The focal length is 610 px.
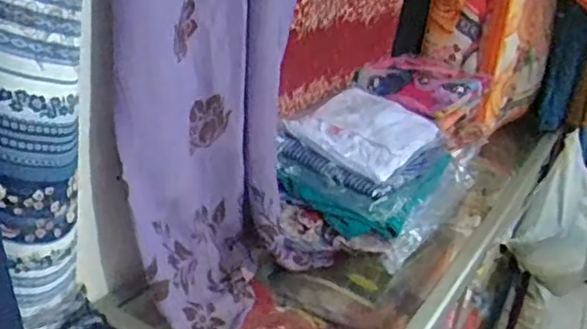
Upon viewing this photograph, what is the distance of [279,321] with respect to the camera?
3.412 feet

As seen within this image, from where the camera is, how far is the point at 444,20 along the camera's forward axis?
1.48m

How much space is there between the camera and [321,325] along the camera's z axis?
1.05 meters

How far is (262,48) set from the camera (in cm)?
76.6

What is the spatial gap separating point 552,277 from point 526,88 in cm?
100.0

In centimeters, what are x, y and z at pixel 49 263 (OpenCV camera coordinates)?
(-24.9, 10.1, 62.4)

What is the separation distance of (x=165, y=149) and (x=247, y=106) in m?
0.13

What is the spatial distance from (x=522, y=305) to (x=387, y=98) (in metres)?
1.44

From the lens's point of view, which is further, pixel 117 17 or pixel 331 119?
pixel 331 119

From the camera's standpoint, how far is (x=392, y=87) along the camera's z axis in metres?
1.25

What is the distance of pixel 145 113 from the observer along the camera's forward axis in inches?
25.80

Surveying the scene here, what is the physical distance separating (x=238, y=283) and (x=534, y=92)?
3.464ft

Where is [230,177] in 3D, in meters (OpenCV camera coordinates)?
(-0.086, 0.018, 0.830)

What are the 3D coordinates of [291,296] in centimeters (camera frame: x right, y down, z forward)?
(-0.4, 23.2, 107.4)

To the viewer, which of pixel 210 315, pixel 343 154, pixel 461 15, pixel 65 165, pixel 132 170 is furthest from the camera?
pixel 461 15

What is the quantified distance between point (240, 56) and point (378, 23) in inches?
21.67

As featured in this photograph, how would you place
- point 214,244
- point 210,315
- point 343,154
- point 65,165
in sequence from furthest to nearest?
1. point 343,154
2. point 214,244
3. point 210,315
4. point 65,165

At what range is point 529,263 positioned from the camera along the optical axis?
210.1 cm

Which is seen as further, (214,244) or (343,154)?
(343,154)

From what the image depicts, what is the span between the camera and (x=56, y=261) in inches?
24.98

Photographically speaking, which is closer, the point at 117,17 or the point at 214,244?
the point at 117,17

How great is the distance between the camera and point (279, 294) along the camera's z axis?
108.3 cm

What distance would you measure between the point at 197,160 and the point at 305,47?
0.36m
